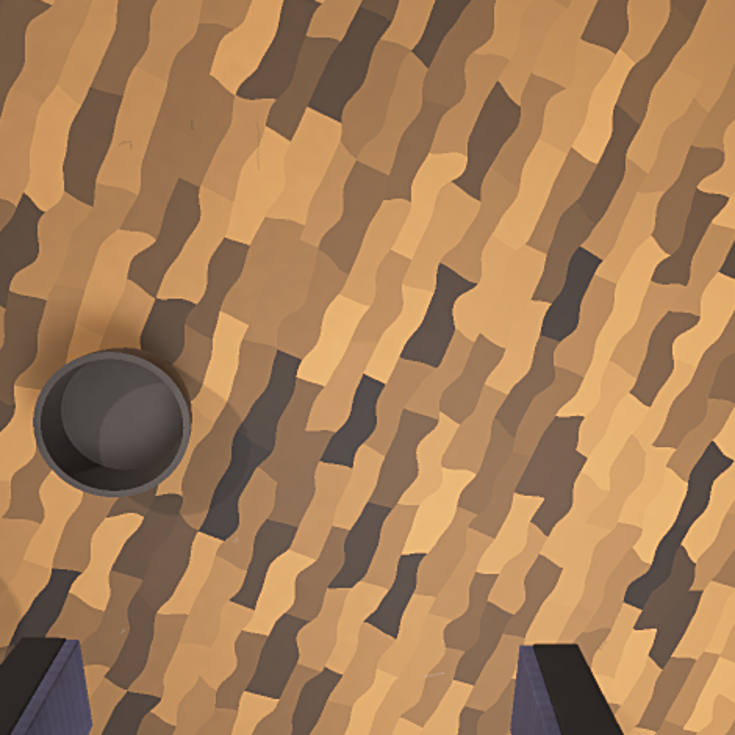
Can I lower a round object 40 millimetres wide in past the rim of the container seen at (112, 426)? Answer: yes
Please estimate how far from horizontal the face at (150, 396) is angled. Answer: 0 degrees
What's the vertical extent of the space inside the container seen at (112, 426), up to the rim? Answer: 21 millimetres
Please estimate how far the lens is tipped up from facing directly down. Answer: 14 degrees
